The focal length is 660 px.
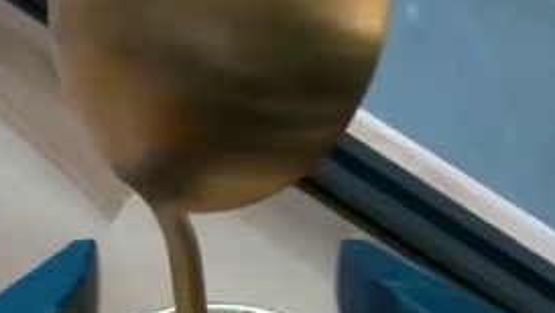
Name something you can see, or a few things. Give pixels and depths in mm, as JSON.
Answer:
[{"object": "gold spoon", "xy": [216, 5], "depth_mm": 82}]

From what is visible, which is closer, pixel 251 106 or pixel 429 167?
pixel 251 106

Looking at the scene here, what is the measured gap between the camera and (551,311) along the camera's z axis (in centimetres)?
25.6

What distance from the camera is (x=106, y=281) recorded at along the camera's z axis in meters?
0.220

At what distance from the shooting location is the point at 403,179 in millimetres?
252

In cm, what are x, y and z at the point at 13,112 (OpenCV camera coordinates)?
(-9.5, -1.6, 22.8)

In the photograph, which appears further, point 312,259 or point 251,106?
point 312,259

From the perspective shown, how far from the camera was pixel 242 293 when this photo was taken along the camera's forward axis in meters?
0.233

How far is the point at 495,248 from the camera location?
257 mm

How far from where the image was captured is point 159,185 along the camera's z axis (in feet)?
0.300

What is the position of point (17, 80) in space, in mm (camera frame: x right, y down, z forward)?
(-95, -28, 233)

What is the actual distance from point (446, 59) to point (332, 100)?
135.2 centimetres

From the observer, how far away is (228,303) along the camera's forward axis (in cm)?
23.0

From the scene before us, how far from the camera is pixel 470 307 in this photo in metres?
0.084

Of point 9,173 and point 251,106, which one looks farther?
point 9,173

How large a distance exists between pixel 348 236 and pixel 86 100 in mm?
173

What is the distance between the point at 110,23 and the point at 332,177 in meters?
0.169

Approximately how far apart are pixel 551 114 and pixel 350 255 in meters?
1.423
